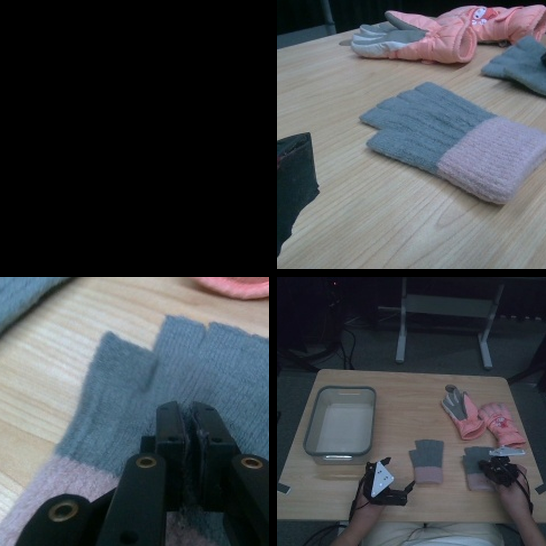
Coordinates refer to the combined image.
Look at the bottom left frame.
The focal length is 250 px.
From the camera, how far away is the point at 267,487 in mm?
57

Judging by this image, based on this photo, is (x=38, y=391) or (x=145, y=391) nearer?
(x=145, y=391)

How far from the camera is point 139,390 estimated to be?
0.111 m

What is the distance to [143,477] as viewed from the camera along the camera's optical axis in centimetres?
6.5

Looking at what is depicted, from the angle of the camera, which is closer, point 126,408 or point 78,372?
point 126,408

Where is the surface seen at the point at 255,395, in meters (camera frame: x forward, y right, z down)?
(0.101, 0.051, -0.007)

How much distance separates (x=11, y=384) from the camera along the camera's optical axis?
5.62 inches

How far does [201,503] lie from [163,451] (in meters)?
0.021

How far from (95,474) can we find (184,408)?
0.147ft

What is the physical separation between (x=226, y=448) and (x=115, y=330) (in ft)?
0.354

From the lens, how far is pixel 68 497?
0.063 m

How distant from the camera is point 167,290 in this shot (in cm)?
16.5

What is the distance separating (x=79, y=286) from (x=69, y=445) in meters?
0.117

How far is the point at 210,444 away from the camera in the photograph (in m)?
0.072

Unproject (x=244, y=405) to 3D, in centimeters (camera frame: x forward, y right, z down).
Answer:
(10.1, 4.6, -0.3)

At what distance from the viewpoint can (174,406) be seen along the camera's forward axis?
98mm

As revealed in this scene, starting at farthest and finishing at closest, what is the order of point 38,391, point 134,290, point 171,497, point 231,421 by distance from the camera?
point 134,290 → point 38,391 → point 231,421 → point 171,497

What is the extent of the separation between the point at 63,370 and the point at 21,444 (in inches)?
1.77

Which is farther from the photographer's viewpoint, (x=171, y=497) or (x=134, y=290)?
(x=134, y=290)

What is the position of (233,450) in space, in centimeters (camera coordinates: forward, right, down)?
(7.2, 3.0, 1.2)

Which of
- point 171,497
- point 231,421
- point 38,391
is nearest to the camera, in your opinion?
point 171,497

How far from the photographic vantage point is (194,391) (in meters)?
0.110

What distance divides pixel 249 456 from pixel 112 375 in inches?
2.88
